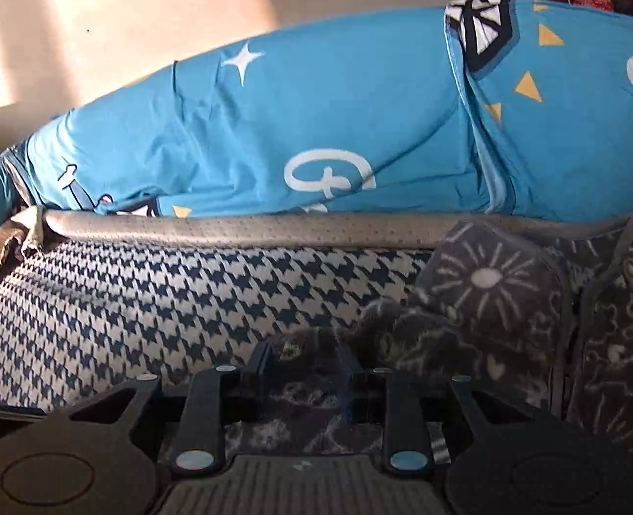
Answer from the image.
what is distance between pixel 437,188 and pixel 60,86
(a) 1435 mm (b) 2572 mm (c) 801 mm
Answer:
c
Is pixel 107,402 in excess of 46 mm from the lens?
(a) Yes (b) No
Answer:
a
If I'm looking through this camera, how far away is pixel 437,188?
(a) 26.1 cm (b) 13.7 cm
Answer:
a
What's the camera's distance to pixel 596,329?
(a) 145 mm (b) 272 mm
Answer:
a
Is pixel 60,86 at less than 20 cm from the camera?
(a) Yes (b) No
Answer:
b
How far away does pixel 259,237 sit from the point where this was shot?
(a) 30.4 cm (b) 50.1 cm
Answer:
a
